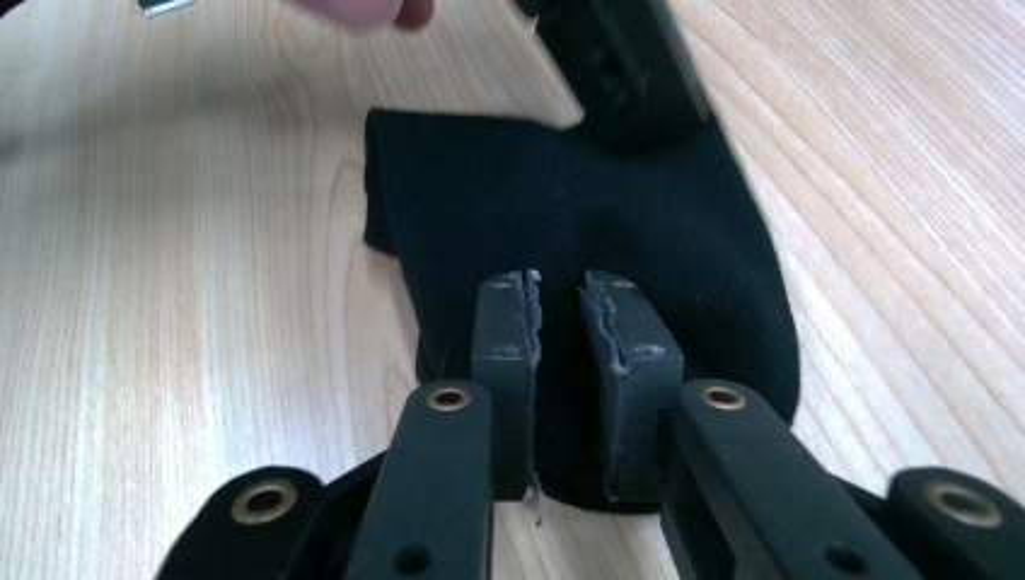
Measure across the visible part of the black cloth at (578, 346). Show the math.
Real size ≈ 7.2 cm
Opposite edges: (573, 504), (586, 142)
Size in the image = √((586 − 573)² + (504 − 142)²) = 362 px
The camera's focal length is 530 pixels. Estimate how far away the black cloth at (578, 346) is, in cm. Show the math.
Depth = focal length × real size ÷ size in the image = 530 × 7.2 ÷ 362 = 10.5 cm
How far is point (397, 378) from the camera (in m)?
0.12
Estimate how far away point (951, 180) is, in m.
0.13
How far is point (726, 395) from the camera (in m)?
0.07
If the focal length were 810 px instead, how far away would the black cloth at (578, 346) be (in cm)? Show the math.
Depth = focal length × real size ÷ size in the image = 810 × 7.2 ÷ 362 = 16.1 cm
